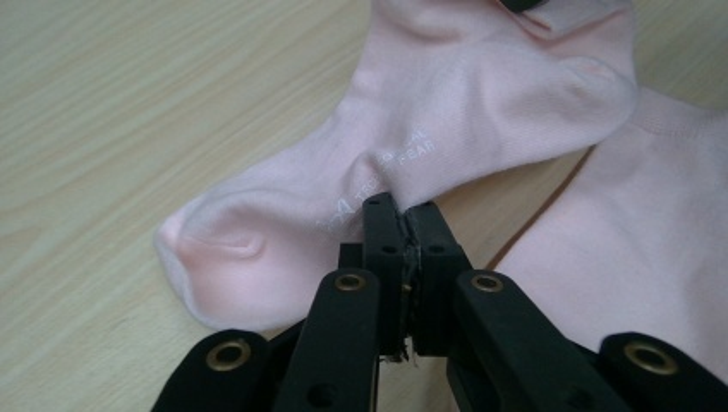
Given pixel (100, 50) and pixel (636, 191), return the one closer to the camera.
Pixel (636, 191) is nearer the lens.
Seen from the camera, which is farther off, pixel (67, 90) or pixel (709, 83)?
It's pixel (67, 90).
What's the range from the camera to pixel (478, 102)?
114 millimeters.
What's the 3D distance pixel (709, 83) to pixel (478, 102)?
That's roughly 123 millimeters.
If I drew a straight line from pixel (67, 90) to pixel (103, 270), how long would it be?
About 108 millimeters.
What depth does the camera see pixel (115, 217) at?
Estimated at 151 millimeters.
Distance of pixel (636, 191) relative to pixel (100, 50)?
roughly 262 millimeters
